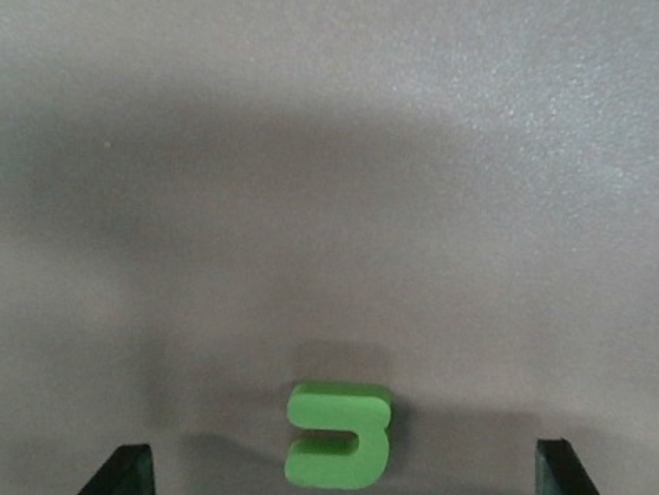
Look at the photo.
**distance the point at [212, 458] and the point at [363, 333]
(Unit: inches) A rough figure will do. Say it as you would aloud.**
two inches

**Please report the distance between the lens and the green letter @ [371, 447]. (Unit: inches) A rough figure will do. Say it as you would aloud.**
six inches

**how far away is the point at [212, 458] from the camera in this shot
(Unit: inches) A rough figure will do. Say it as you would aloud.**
six inches

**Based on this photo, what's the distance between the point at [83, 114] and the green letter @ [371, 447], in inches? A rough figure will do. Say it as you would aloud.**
four inches

